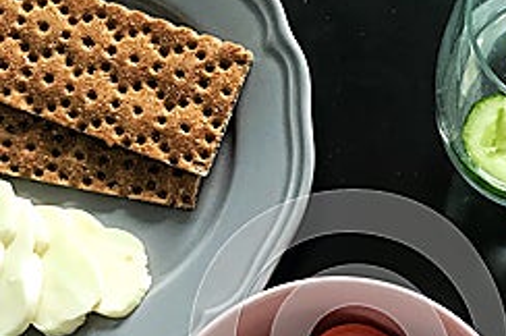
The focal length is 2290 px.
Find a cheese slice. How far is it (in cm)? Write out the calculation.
Position in the image: (65, 276)
Endpoints: (61, 208), (65, 334)
Apparent span = √((65 − 61)² + (334 − 208)²) = 126 px
Physical span ≈ 4.9 cm
Distance from the camera = focal length × physical span ÷ apparent span = 2290 × 4.9 ÷ 126 = 89.1 cm
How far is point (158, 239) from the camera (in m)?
0.910
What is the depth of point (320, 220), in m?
0.906
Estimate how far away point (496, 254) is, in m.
0.906
